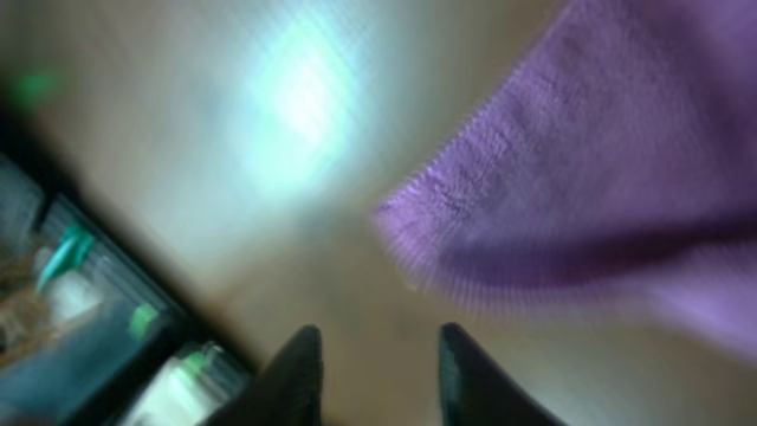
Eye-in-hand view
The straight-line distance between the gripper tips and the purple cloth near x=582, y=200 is 14.2 cm.
